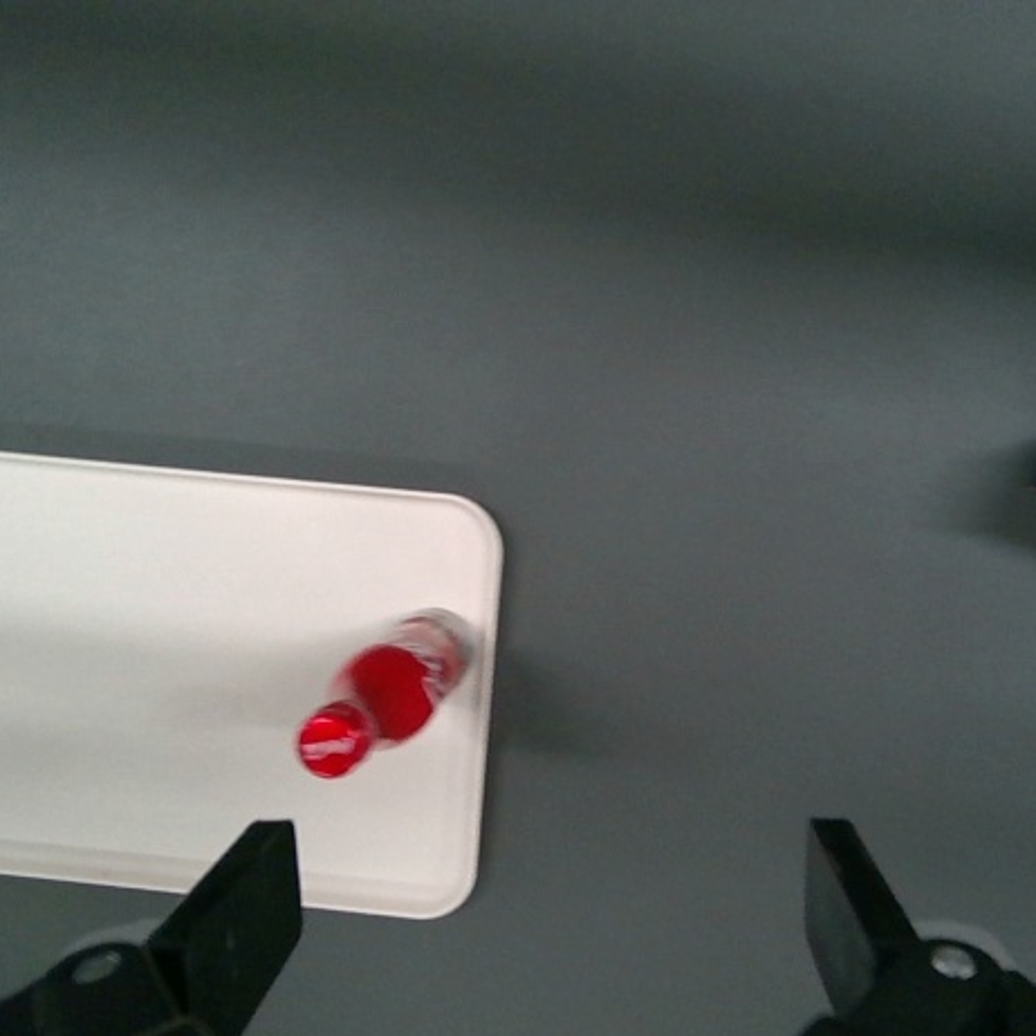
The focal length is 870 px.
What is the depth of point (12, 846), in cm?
55.3
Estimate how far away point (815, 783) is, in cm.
54.0
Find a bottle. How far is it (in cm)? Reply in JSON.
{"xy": [389, 694], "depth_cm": 40.6}
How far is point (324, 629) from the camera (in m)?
0.536
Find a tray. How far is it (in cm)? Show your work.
Position in the image: (119, 640)
Endpoints: (162, 890), (201, 473)
Size in pixels = √((201 − 162)² + (890 − 473)²) = 419 px
Physical size ≈ 27.1 cm
Depth = focal length × physical size / size in pixels = 870 × 27.1 / 419 = 56.3 cm
